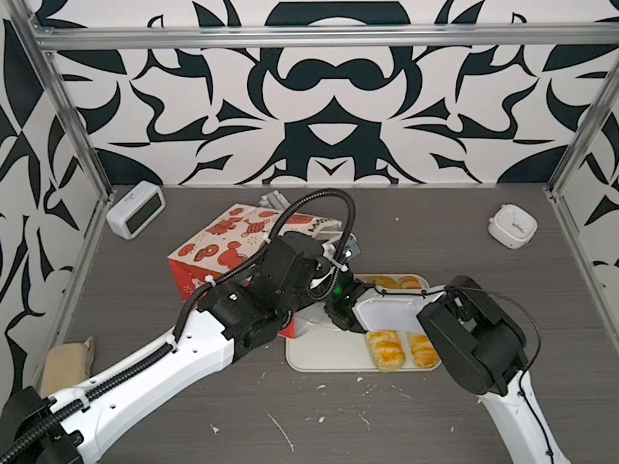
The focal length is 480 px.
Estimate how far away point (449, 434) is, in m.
0.85
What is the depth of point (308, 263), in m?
0.58
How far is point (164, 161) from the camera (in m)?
1.21
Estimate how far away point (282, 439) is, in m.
0.84
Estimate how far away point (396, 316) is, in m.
0.69
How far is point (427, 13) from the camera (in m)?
0.94
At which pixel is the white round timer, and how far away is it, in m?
(512, 226), 1.110 m
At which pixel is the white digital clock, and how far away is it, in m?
(137, 207), 1.089 m
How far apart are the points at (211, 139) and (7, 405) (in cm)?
83.0
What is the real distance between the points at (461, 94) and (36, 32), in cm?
89.3
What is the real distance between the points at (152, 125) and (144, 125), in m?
0.02
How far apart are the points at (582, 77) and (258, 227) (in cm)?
77.2
